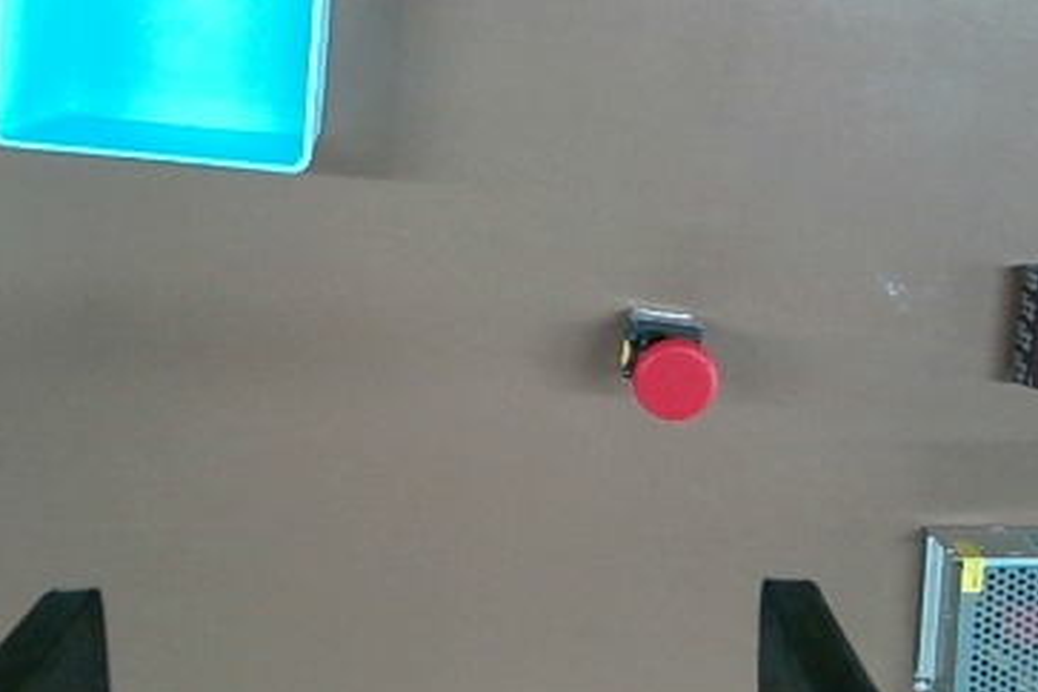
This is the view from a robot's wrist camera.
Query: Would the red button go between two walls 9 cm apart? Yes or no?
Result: Yes
